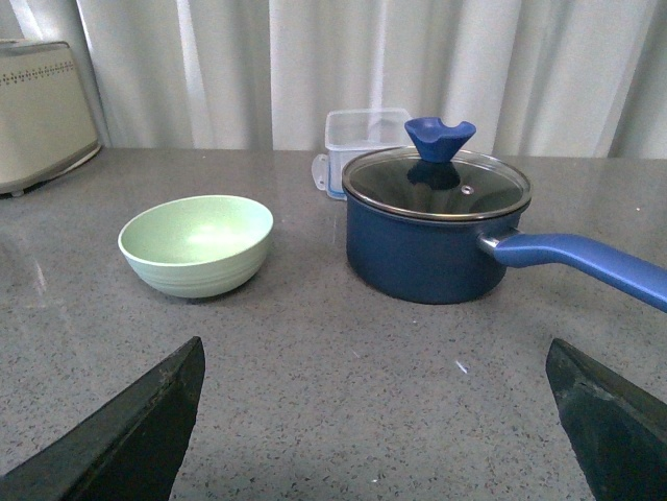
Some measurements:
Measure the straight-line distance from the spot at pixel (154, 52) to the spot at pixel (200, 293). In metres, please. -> 0.551
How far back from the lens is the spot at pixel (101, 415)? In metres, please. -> 0.071
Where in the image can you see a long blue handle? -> (584, 263)
